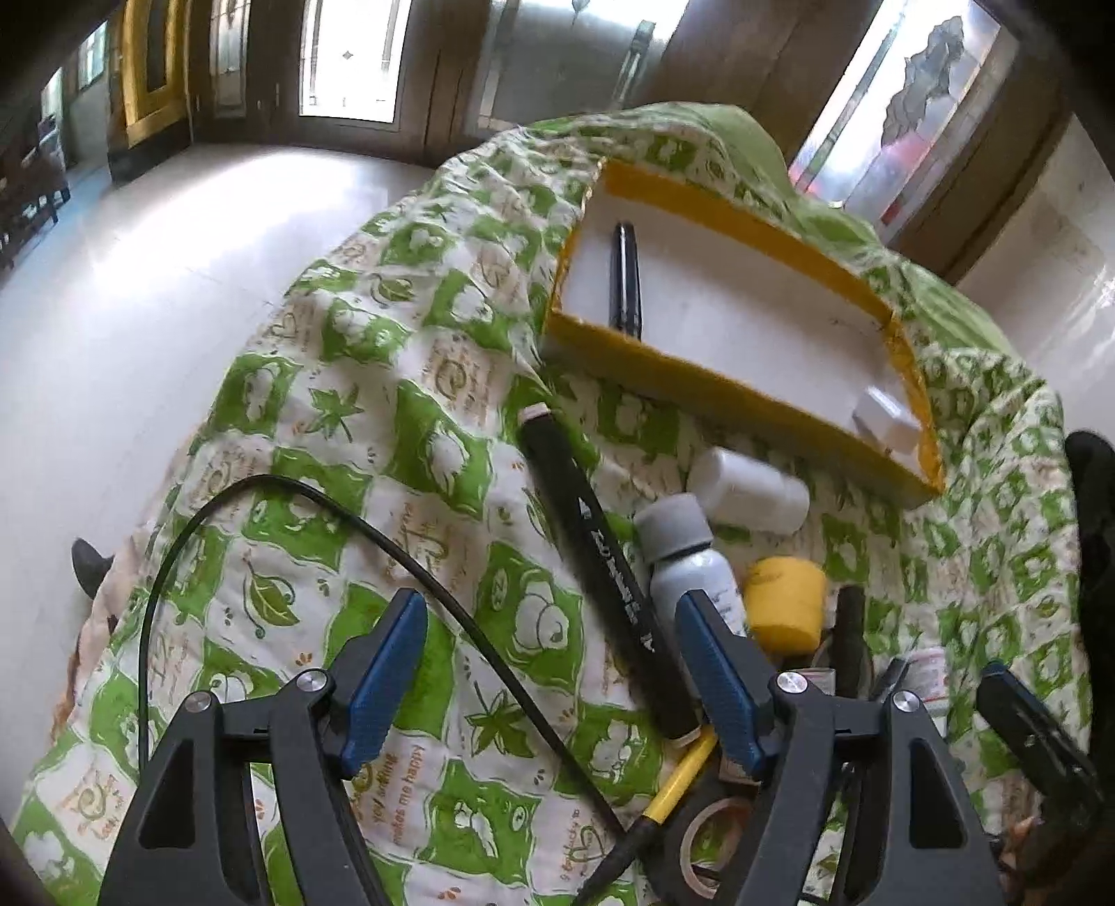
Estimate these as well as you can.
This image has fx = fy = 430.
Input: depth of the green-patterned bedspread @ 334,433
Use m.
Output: 0.147 m.
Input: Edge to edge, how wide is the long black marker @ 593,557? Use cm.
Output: 1.9 cm.
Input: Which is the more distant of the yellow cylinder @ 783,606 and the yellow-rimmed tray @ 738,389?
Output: The yellow-rimmed tray.
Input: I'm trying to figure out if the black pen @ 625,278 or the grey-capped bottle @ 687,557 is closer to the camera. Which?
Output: The grey-capped bottle.
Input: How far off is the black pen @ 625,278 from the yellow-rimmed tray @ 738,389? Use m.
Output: 0.099 m.
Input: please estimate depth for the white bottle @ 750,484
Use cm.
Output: 17.6 cm.
